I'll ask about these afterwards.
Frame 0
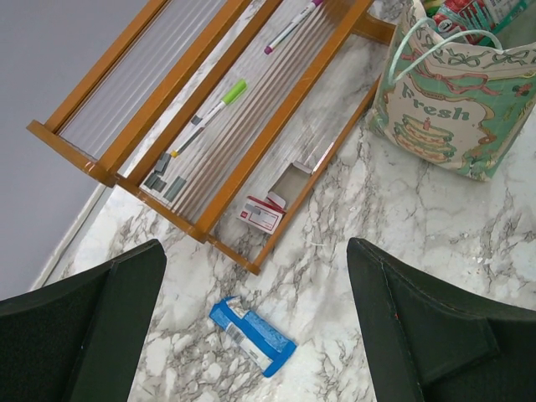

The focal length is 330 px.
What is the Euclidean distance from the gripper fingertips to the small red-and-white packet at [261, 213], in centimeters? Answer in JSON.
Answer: {"value_cm": 37.8}
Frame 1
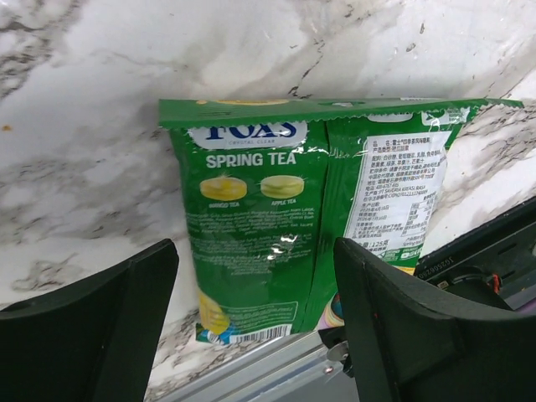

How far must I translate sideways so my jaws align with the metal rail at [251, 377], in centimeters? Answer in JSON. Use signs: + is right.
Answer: {"right_cm": -0.9}
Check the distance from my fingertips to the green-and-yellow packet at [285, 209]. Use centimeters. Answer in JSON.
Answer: {"value_cm": 2.3}
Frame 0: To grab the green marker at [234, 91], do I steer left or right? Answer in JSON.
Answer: {"value": "left"}
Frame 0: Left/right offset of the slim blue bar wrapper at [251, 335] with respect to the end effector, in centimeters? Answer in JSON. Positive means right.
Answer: {"right_cm": -2.0}
